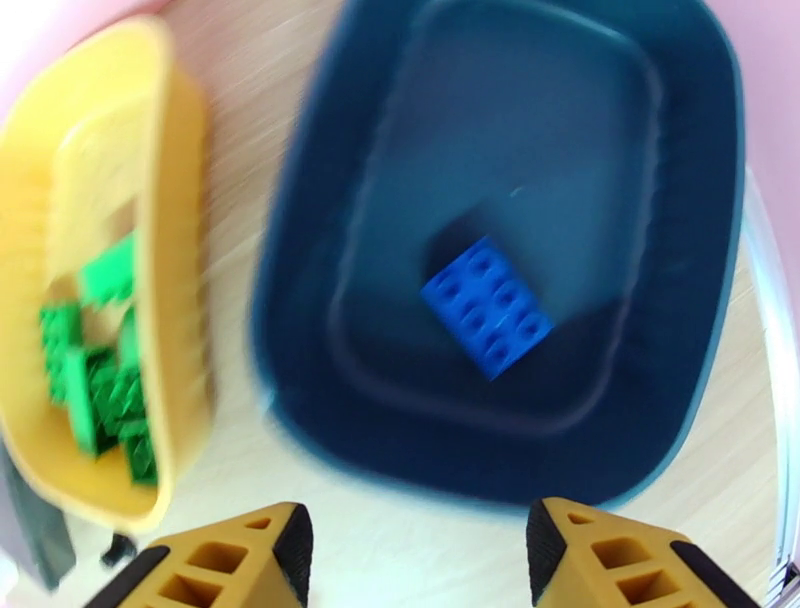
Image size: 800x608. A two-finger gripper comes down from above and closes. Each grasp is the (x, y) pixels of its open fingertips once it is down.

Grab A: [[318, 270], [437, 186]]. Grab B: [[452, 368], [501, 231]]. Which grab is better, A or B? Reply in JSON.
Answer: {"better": "B", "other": "misses"}

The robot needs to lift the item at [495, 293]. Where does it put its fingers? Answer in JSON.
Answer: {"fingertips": [[435, 344], [532, 267]]}

